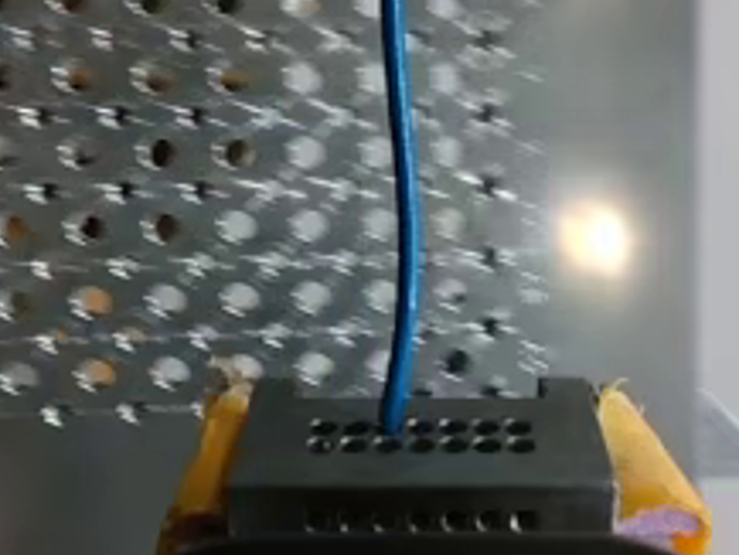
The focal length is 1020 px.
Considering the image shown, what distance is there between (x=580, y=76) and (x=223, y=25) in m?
0.099

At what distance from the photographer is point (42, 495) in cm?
28.4

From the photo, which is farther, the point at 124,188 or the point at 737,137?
the point at 737,137

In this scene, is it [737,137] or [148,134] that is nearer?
[148,134]

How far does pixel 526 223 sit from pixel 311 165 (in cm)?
6.2

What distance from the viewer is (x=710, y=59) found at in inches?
11.73

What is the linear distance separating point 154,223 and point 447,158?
0.082m

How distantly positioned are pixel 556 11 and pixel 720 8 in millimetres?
52

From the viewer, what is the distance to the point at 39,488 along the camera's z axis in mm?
284

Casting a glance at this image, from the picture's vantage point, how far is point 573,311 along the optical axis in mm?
292

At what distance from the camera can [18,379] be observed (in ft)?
0.923

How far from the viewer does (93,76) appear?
0.902 feet

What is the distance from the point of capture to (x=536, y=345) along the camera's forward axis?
11.48 inches

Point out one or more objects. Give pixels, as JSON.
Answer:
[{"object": "connector", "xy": [420, 471]}]

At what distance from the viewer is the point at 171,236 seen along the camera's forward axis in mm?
281

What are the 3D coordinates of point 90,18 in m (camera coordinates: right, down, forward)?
(-0.073, -0.068, 0.273)

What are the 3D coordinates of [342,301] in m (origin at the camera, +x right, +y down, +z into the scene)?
(-0.008, 0.007, 0.286)
